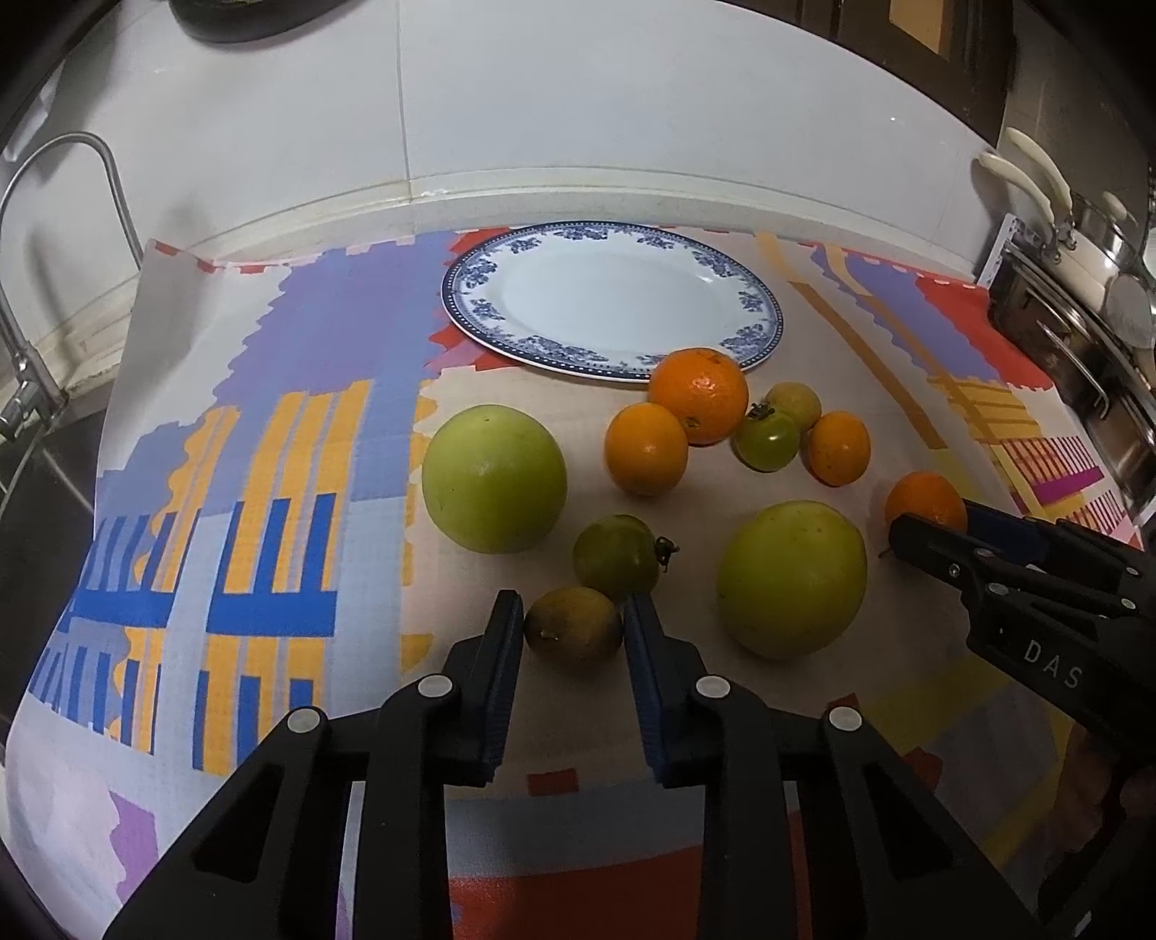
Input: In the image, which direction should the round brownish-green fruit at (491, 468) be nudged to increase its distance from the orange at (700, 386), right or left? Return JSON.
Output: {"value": "left"}
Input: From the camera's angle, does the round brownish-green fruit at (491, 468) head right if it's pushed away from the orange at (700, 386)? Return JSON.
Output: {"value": "no"}
